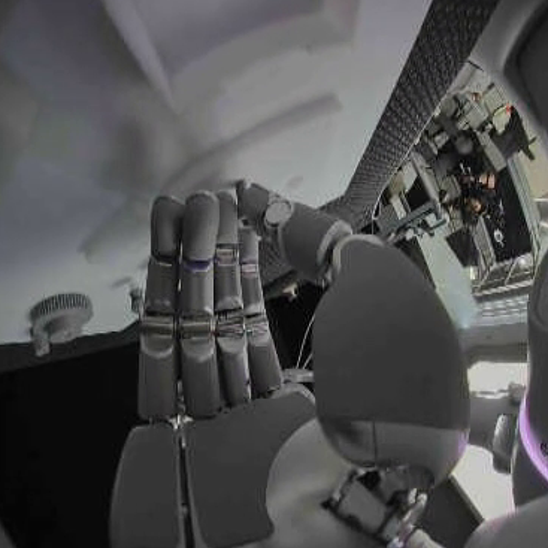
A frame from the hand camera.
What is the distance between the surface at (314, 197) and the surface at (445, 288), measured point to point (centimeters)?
approximately 379.2 centimetres
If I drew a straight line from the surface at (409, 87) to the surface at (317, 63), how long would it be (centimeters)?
approximately 10.2 centimetres
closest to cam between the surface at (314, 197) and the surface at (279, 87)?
the surface at (279, 87)
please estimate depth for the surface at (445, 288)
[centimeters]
approximately 265.1 centimetres
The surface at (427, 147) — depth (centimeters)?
approximately 184.4 centimetres
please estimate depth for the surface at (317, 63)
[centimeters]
approximately 7.3 centimetres
